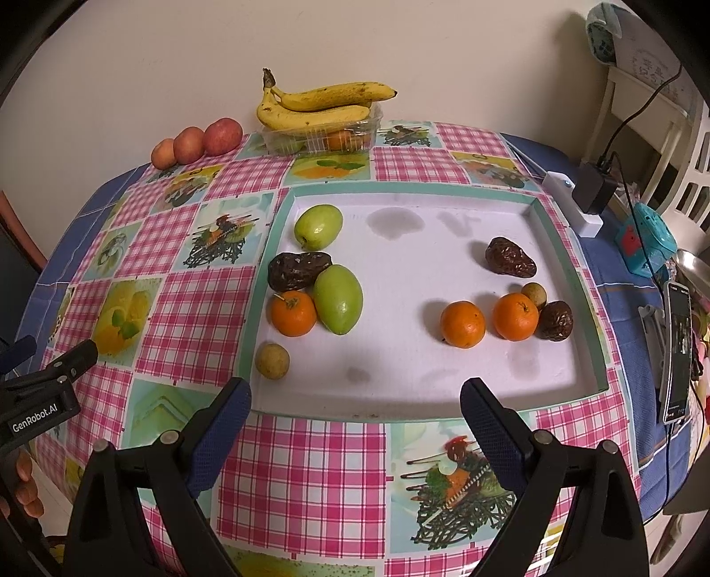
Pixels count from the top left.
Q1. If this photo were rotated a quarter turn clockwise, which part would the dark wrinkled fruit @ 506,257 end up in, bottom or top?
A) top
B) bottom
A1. B

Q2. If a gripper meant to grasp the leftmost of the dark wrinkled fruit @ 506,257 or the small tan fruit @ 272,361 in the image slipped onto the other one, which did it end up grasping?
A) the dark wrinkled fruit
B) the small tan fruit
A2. A

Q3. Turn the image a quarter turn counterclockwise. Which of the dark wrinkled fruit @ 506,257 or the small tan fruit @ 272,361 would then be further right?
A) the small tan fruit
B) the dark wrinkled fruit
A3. A

